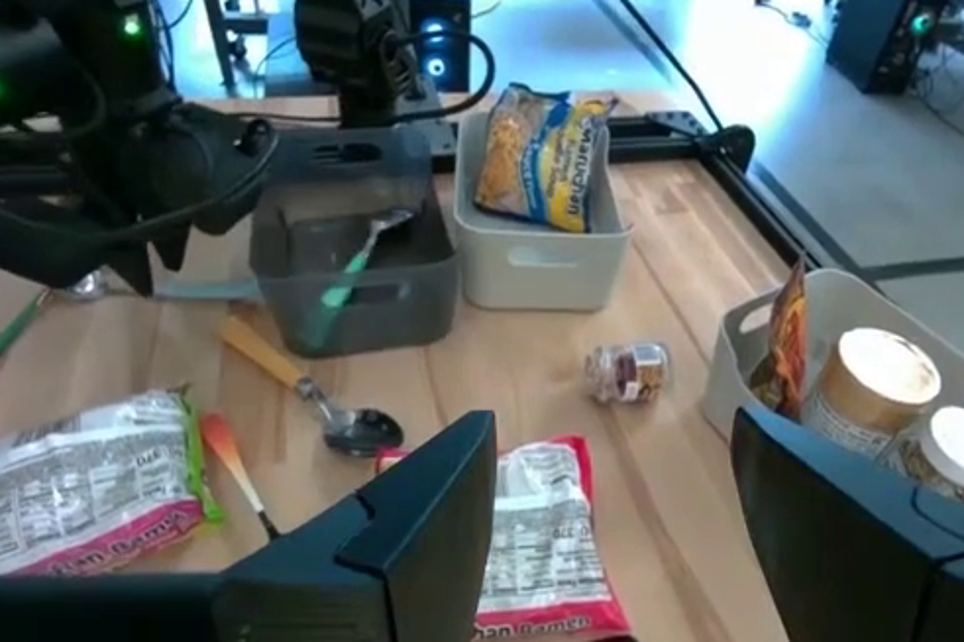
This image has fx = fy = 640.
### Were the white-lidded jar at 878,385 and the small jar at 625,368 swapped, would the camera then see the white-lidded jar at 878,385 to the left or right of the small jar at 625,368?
left

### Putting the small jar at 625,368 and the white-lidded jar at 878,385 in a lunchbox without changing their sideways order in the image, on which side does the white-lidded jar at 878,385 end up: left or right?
right

